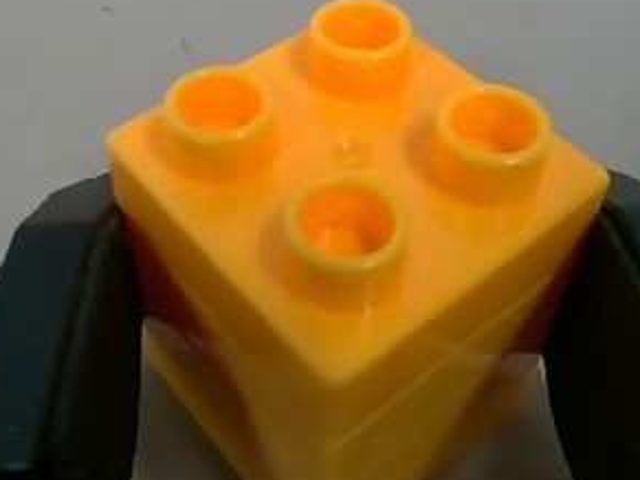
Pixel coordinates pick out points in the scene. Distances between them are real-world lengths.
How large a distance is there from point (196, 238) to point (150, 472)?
32mm

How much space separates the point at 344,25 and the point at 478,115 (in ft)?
0.059

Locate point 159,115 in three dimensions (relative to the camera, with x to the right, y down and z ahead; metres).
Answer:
(-0.016, -0.012, 0.084)

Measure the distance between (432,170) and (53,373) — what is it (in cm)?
3.6

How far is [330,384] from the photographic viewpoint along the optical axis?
0.067 meters

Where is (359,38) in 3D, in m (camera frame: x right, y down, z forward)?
(0.004, -0.021, 0.089)

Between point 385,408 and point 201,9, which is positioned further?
point 201,9

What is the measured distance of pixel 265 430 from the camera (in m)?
0.084

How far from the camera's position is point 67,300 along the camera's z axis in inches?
2.84

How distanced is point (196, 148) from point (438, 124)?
0.021 meters

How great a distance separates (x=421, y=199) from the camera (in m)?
0.076

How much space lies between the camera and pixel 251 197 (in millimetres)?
76

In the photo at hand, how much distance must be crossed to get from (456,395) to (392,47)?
35 millimetres

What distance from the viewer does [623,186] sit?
3.48 inches

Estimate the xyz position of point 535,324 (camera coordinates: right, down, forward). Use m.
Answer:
(0.022, 0.008, 0.091)

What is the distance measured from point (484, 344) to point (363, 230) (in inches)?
0.75

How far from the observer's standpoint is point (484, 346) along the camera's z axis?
84 millimetres

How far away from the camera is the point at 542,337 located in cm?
9.6

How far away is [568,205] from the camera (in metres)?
0.077
